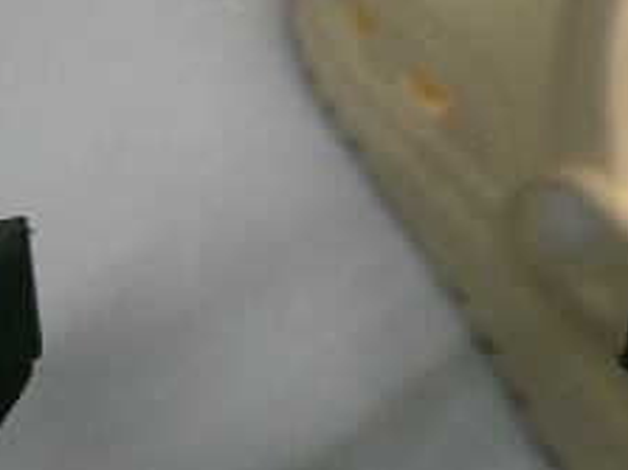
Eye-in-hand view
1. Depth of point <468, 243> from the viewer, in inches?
Approximately 6.6 in
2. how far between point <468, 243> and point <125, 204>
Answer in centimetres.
Approximately 10.3 cm
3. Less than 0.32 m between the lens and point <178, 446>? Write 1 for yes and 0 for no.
1
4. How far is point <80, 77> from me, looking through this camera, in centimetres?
Approximately 20.9 cm
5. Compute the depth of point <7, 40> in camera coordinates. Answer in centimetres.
Approximately 21.3 cm
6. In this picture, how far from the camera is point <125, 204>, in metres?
Approximately 0.188 m
